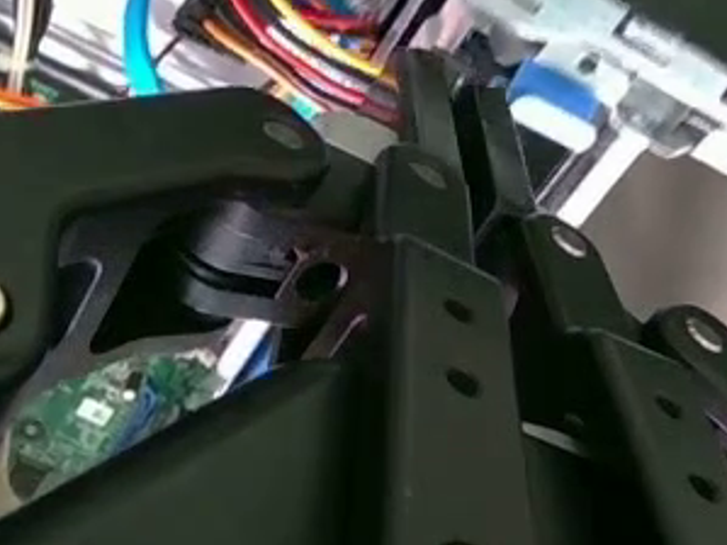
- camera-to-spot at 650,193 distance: 11 in
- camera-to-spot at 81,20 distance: 13 in
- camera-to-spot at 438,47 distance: 7 in
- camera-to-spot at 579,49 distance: 6 in
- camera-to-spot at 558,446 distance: 4 in
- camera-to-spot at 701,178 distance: 10 in
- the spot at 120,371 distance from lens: 16 in
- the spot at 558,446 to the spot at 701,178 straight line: 7 in
